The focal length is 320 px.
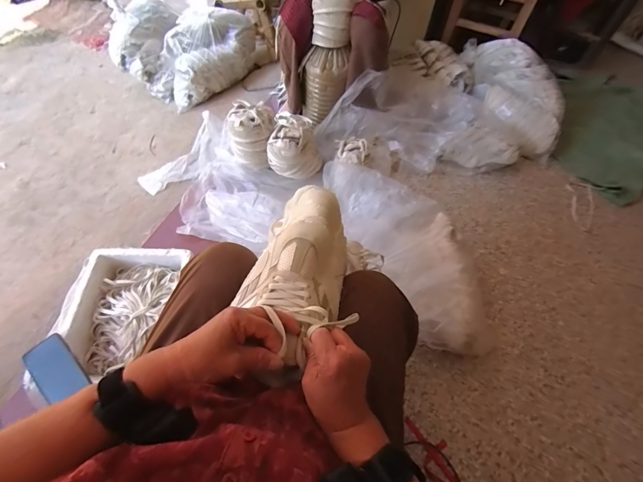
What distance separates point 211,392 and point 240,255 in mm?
205

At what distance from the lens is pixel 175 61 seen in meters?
1.329

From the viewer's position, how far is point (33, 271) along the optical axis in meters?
1.052

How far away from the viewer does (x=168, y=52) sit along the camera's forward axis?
135.3cm

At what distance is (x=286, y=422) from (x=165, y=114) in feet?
4.968

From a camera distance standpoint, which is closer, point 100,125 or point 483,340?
point 483,340

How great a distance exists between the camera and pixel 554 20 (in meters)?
1.602

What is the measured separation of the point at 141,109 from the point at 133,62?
7.79 inches

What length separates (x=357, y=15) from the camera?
94.9cm

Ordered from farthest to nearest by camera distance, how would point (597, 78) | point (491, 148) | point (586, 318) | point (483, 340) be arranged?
point (597, 78) → point (491, 148) → point (586, 318) → point (483, 340)

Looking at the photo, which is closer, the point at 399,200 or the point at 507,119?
the point at 399,200

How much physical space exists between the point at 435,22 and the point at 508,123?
0.696m

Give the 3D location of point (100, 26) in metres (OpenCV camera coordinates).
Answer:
(-1.235, -1.201, 1.806)

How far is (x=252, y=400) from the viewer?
0.364m

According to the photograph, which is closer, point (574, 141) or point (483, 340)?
point (483, 340)

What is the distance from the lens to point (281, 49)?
3.538 ft

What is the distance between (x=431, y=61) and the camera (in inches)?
52.65

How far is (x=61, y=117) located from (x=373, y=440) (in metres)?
1.869

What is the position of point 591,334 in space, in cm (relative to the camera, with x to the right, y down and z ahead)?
(78.5, 27.3, 93.8)

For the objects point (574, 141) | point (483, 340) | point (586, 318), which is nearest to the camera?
point (483, 340)

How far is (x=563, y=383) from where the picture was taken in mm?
858

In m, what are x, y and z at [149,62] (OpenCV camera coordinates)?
(-0.759, -0.788, 1.426)

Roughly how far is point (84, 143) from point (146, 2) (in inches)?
25.87
